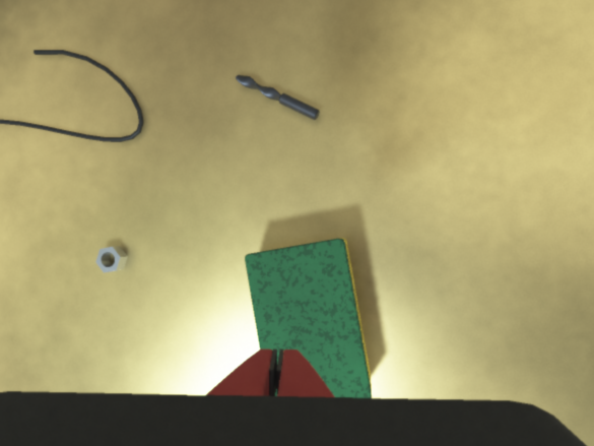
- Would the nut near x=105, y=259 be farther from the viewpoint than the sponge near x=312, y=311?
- yes
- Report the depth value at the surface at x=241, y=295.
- 30.1cm
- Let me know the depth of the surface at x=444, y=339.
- 27.4cm
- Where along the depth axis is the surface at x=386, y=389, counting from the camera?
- 28.0cm
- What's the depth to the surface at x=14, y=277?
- 33.6cm
